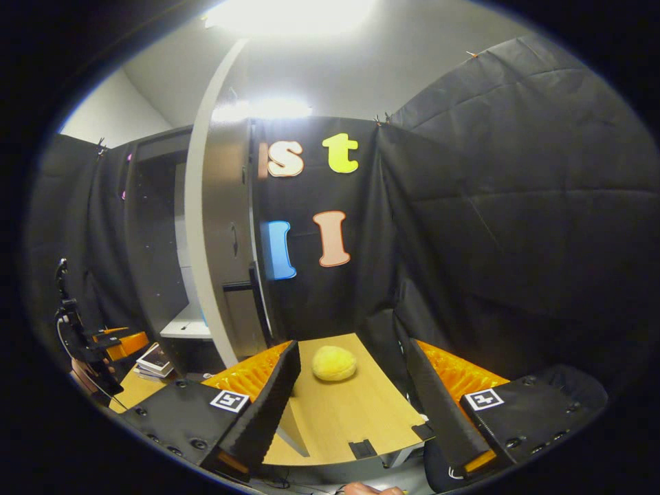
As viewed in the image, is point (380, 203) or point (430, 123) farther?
point (380, 203)

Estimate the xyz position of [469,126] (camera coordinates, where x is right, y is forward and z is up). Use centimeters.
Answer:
(40.5, 46.8, 42.5)

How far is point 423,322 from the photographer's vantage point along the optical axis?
880 mm

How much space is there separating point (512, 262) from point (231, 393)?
2.034ft

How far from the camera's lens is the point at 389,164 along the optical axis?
38.98 inches

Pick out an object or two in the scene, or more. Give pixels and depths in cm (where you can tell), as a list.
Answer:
- yellow ball [333,363]: 66.2 cm
- dark handle [258,300]

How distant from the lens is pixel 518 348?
15.94 inches

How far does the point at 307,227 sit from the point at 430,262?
58.4cm

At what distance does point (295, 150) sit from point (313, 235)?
1.622 ft

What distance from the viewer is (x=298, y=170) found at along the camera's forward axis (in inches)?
39.77

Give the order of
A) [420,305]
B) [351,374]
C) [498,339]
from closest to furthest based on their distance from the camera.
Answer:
[498,339], [351,374], [420,305]

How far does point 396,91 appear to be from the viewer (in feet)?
3.337

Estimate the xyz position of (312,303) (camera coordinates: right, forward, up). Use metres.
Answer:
(-0.090, 1.048, -0.311)

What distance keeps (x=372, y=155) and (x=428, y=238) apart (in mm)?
636

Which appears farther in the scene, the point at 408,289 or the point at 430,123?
the point at 408,289

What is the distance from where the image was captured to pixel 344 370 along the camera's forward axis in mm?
654

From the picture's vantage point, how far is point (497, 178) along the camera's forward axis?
0.425 meters

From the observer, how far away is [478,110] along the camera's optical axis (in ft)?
1.339
